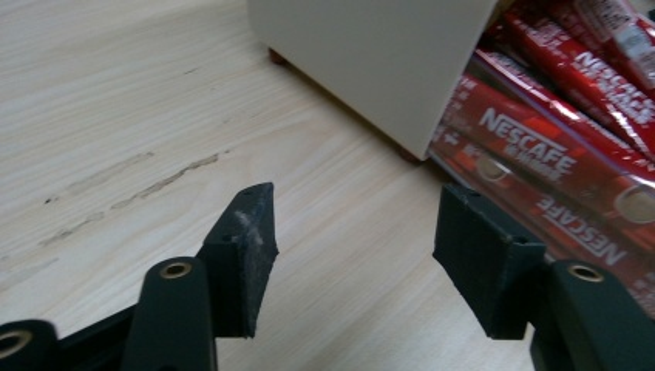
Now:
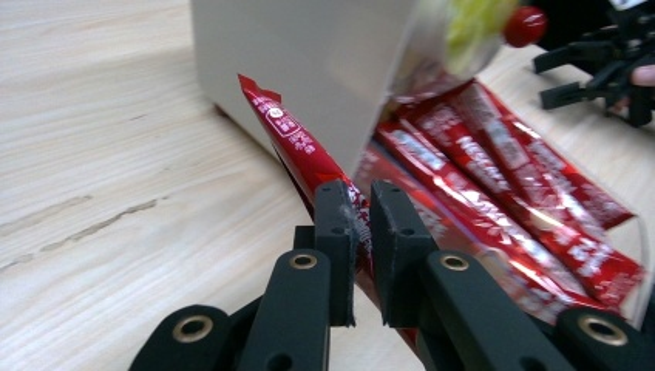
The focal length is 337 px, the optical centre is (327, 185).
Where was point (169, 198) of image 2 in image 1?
[231, 152]
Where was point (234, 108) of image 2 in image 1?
[291, 53]
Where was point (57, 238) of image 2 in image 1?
[125, 196]
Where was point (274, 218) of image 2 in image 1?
[345, 169]
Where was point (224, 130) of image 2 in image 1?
[282, 79]
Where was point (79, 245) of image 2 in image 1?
[146, 202]
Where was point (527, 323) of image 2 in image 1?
on the gripper
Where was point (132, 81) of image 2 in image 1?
[181, 34]
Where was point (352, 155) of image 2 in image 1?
[447, 80]
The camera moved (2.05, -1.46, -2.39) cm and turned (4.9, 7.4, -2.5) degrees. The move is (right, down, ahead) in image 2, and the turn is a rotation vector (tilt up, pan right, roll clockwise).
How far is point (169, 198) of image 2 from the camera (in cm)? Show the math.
Match in image 1: (231, 152)
Lens distortion: small
Corrected for the turn = (231, 152) rotated by (-4.9, -7.4, 2.5) degrees = (184, 175)
Parallax in y = 175 - 198 = -23 px
Pixels from centre = 175 - 185 = -10 px
Depth = (focal length * move down - pixels from centre * move ahead) / parallax = (337 * (-1.46) - (-10) * (-2.39)) / (-23) = (-492.02 - 23.9) / (-23) = -515.92 / (-23) = 22.4 cm
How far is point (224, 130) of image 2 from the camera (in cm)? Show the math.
Match in image 1: (282, 79)
Lens distortion: small
Corrected for the turn = (282, 79) rotated by (-4.9, -7.4, 2.5) degrees = (242, 105)
Parallax in y = 105 - 130 = -25 px
Pixels from centre = 105 - 185 = -80 px
Depth = (focal length * move down - pixels from centre * move ahead) / parallax = (337 * (-1.46) - (-80) * (-2.39)) / (-25) = (-492.02 - 191.2) / (-25) = -683.22 / (-25) = 27.3 cm
